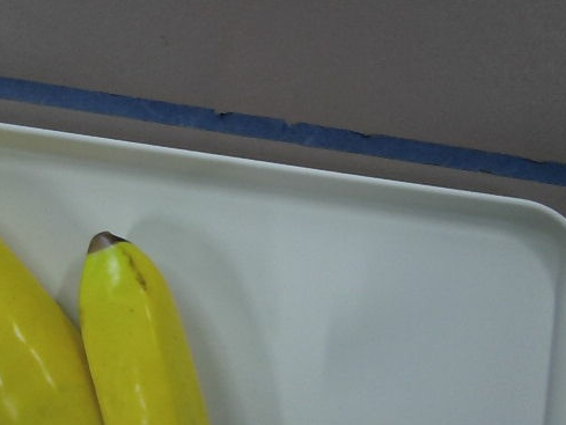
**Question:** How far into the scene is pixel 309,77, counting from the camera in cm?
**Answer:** 23.7

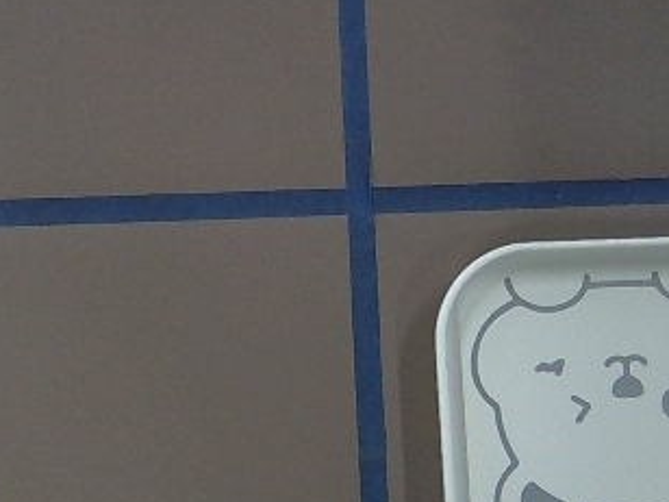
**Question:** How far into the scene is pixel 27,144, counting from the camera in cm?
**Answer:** 36.0

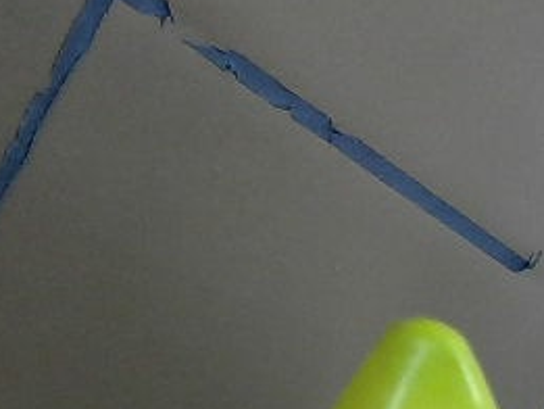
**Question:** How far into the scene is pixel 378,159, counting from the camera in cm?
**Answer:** 45.2

